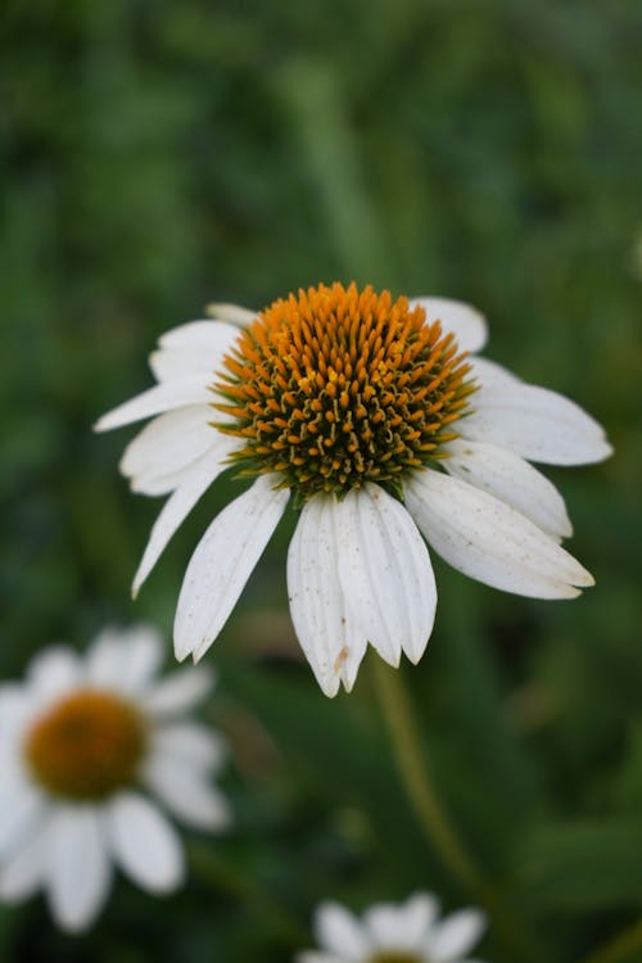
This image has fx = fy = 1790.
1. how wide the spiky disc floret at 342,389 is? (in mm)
Roughly 34 millimetres.
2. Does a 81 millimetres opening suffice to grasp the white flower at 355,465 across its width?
Yes.
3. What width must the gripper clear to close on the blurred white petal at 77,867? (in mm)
Roughly 11 millimetres.
